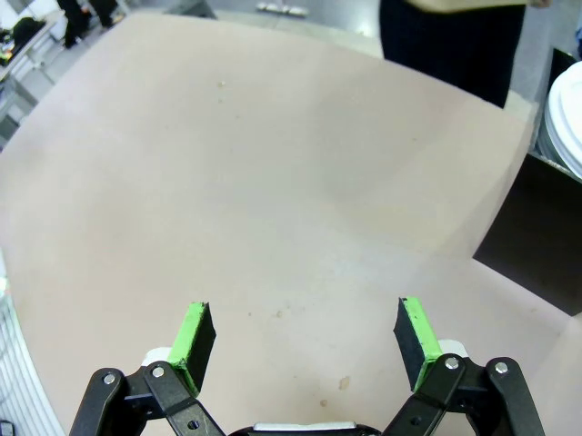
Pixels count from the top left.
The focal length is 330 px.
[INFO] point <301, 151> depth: 340 mm
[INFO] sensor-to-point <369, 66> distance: 370 mm
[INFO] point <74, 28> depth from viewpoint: 2958 mm
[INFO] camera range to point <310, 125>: 352 mm
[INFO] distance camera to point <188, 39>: 532 mm
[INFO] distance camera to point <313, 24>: 1911 mm
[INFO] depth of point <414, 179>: 291 mm
